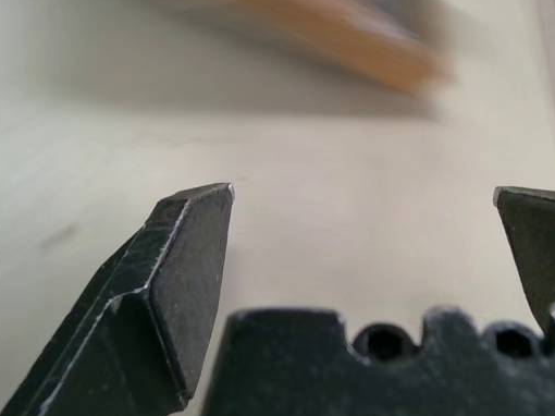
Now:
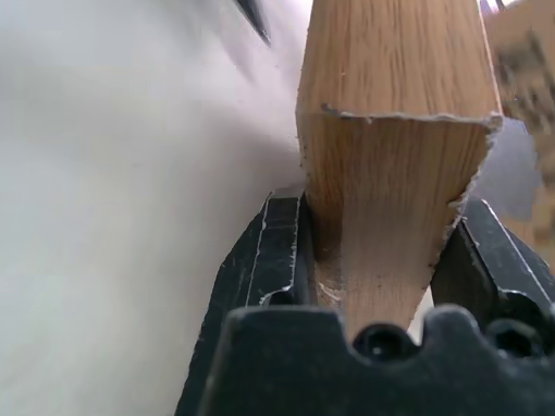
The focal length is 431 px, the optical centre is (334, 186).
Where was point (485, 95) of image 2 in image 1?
moved
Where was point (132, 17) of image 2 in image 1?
out of view
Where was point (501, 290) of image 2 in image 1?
on the gripper
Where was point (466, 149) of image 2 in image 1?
moved
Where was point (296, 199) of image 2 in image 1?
on the gripper
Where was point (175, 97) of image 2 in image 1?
out of view
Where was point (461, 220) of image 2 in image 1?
on the gripper
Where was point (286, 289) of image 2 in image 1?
on the gripper
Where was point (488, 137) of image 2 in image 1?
moved
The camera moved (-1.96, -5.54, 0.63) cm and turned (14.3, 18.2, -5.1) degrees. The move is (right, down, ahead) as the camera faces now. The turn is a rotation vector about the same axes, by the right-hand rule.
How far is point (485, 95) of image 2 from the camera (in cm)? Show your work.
Match in image 1: it moved, so can't triangulate
Depth by eye ≈ 6.2 cm
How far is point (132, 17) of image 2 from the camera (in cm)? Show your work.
Match in image 1: out of view, so can't triangulate
Depth by eye ≈ 17.1 cm
